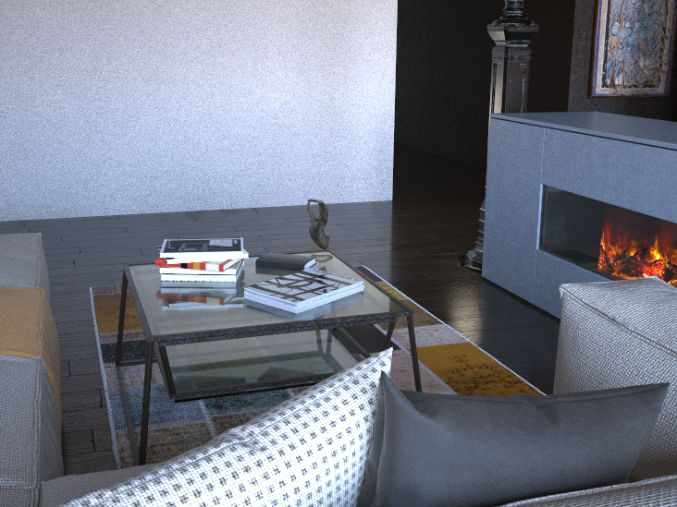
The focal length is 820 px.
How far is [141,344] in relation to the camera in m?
3.21

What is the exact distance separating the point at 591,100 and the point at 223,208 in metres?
3.11

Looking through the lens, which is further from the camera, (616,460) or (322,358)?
(322,358)

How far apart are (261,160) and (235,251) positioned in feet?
10.7

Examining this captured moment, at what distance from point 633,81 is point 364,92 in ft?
7.62

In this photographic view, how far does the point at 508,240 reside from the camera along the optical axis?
391 cm

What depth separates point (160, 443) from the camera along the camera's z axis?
2.43m

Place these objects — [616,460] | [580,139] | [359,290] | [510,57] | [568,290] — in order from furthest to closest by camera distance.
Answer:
[510,57] → [580,139] → [359,290] → [568,290] → [616,460]

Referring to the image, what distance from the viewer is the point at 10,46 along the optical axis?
5.15 meters

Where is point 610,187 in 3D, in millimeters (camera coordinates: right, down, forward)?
(1048, -253, 3149)

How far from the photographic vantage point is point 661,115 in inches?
271

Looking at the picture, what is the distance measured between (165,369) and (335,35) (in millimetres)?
4059

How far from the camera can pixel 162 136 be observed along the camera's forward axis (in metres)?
5.59

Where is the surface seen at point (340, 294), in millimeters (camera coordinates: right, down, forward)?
(7, 123, 2491)

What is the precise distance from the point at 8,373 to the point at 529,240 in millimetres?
2435

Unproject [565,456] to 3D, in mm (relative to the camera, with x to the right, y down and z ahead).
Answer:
(287, 257, 1042)

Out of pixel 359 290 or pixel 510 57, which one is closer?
pixel 359 290

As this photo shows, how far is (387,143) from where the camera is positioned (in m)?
6.13

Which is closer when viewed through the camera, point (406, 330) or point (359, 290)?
point (359, 290)

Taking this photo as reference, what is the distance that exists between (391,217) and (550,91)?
211 centimetres

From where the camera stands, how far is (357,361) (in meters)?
2.57

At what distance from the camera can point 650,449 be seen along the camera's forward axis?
4.76ft

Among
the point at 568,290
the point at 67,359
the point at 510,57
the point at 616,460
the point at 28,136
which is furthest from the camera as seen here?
the point at 28,136
